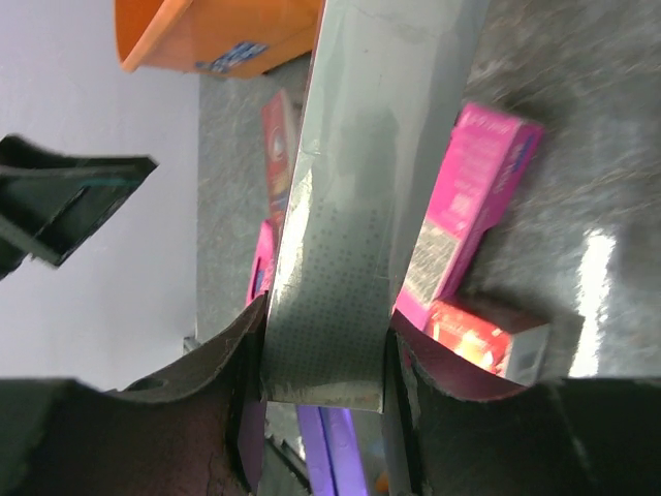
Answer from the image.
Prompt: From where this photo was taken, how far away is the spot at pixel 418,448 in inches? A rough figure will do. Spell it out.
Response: Three inches

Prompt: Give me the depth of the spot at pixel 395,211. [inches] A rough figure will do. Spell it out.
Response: Four inches

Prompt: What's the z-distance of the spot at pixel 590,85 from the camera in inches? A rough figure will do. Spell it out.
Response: Eight inches

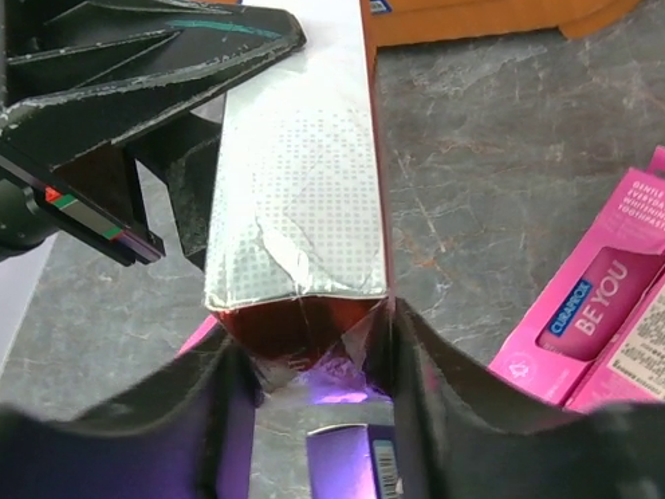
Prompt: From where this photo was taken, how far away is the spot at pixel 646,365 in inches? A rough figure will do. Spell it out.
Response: Nine inches

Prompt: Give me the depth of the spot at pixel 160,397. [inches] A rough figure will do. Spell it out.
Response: Three inches

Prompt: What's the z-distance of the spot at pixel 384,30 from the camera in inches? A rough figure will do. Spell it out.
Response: Fifteen inches

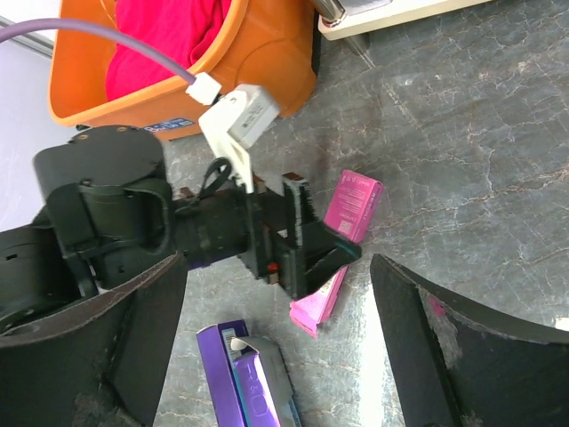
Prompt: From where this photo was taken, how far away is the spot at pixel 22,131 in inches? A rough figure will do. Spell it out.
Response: Twenty-nine inches

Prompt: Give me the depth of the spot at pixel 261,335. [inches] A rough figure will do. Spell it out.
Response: Seventeen inches

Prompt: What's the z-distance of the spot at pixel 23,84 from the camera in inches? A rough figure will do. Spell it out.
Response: Twenty-nine inches

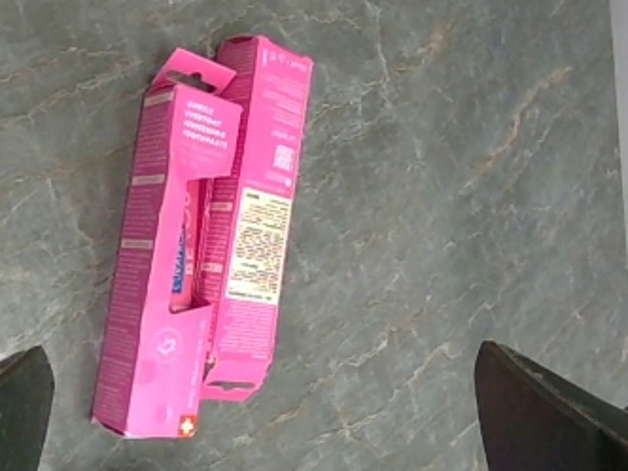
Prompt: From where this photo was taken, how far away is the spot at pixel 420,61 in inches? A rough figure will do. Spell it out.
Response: Twenty inches

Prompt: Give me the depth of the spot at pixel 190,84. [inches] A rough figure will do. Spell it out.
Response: Fourteen inches

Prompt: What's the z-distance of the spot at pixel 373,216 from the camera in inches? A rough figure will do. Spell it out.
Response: Nineteen inches

